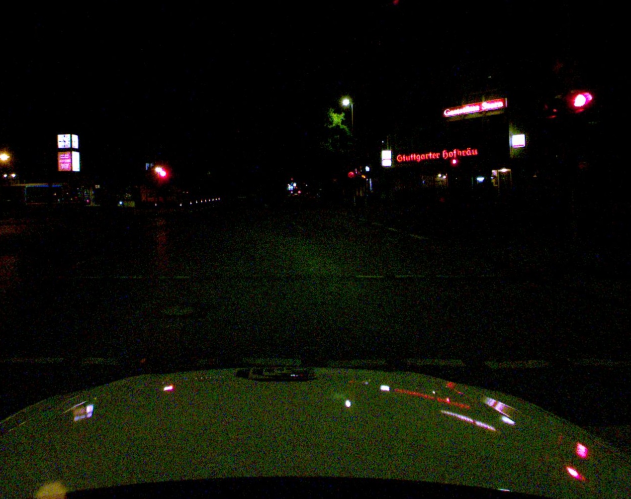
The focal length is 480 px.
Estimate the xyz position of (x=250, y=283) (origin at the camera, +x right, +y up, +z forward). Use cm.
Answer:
(-102, -53, 762)

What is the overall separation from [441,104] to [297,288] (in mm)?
33387

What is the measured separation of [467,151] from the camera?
35.8 m

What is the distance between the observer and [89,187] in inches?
2063

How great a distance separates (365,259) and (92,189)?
158ft

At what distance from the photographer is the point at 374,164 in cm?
5138

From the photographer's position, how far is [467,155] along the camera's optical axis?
3599 cm

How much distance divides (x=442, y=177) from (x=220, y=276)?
34906mm

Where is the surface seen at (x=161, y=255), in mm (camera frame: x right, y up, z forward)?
(-3627, -164, 11154)

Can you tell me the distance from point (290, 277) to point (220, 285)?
1266mm

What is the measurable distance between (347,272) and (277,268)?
4.28 feet

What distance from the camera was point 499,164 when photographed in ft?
121

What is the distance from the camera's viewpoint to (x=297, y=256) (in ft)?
35.4

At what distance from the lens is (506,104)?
109ft

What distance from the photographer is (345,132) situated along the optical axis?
3883 centimetres

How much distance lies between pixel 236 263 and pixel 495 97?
98.5ft

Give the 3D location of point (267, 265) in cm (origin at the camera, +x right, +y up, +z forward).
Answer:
(-96, -31, 956)

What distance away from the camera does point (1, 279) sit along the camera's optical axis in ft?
27.2
